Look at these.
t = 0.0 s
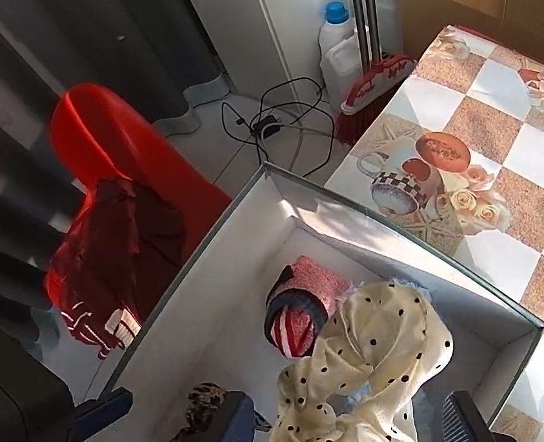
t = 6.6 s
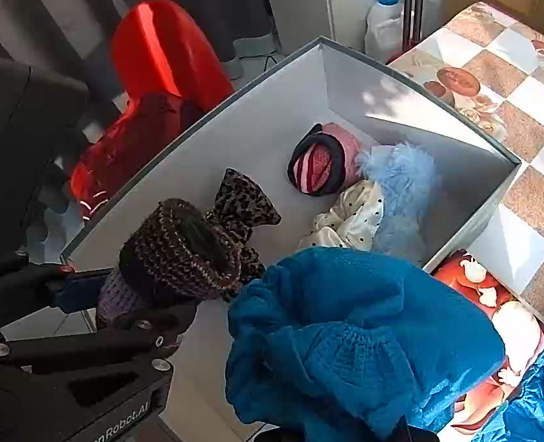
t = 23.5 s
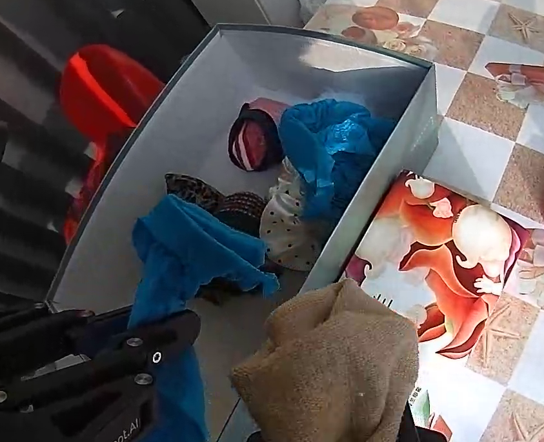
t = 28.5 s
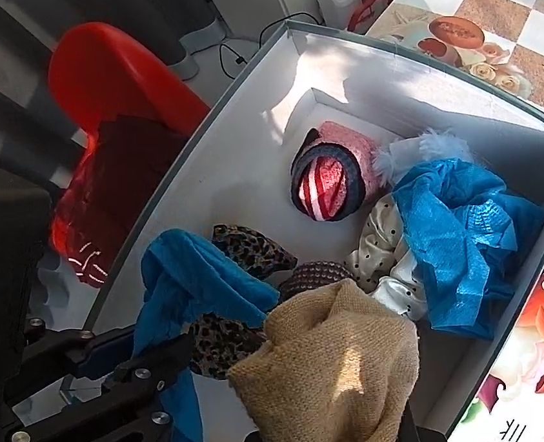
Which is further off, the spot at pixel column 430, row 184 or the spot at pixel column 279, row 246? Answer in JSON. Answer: {"result": "spot at pixel column 279, row 246"}
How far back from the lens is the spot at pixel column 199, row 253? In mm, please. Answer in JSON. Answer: {"result_mm": 158}
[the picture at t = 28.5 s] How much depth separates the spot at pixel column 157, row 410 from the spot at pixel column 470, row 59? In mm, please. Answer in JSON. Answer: {"result_mm": 168}
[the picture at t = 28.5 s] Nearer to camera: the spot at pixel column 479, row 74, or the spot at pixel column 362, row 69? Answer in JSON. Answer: {"result": "spot at pixel column 362, row 69"}
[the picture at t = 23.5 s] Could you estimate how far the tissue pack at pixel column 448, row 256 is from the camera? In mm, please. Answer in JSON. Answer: {"result_mm": 213}
